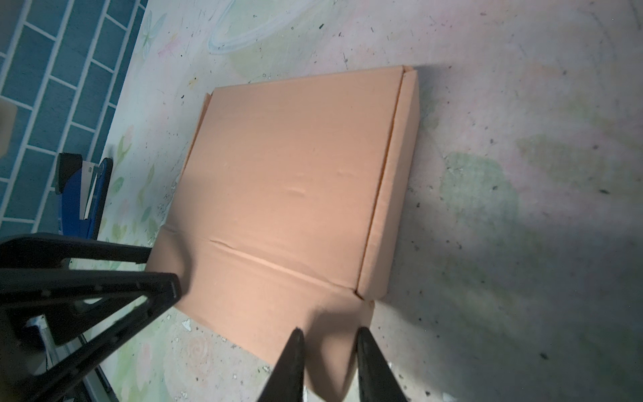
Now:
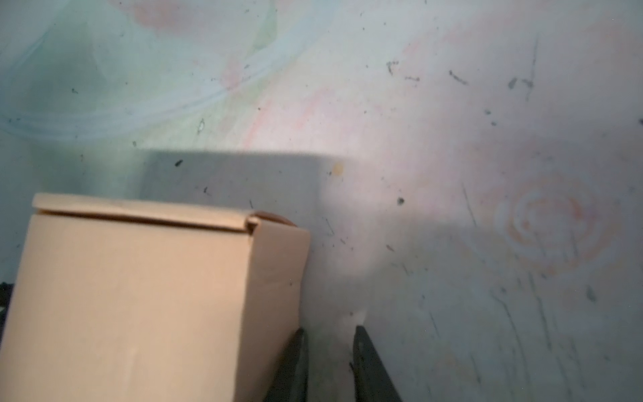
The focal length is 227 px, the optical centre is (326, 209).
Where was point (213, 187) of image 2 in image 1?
[345, 30]
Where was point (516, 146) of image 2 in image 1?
out of view
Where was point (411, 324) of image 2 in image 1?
[503, 56]
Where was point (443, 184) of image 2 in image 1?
out of view
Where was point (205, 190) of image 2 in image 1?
[339, 34]
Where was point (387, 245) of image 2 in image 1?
[482, 13]
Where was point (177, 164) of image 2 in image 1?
[320, 27]
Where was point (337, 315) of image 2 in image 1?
[440, 70]
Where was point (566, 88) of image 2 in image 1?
out of view
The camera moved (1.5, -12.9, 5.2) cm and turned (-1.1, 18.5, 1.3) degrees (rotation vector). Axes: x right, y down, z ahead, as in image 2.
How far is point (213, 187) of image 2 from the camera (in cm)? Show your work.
Same point in image 1: (345, 30)
Lens distortion: small, but non-square pixels can throw off triangulation
Depth ≈ 12.6 cm
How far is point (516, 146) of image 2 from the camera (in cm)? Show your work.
Same point in image 1: out of view, so can't triangulate
Depth ≈ 9.8 cm
